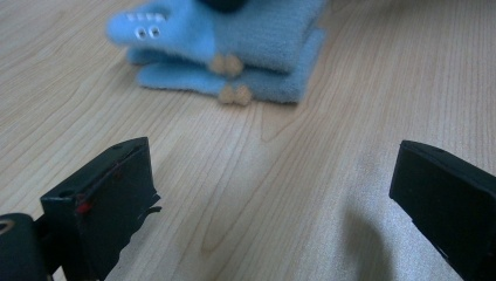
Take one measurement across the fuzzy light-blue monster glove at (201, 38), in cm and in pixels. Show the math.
True span ≈ 10.4 cm
Edges: (109, 38), (307, 38)
Span in pixels = 307 - 109 = 198 px
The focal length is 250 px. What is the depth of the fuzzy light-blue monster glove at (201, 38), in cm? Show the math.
Depth = focal length * true span / span in pixels = 250 * 10.4 / 198 = 13.1 cm
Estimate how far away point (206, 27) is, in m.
0.136
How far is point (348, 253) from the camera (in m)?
0.098
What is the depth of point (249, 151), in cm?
12.8
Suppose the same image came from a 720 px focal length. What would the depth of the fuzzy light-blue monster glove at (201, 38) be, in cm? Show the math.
Depth = focal length * true span / span in pixels = 720 * 10.4 / 198 = 37.8 cm
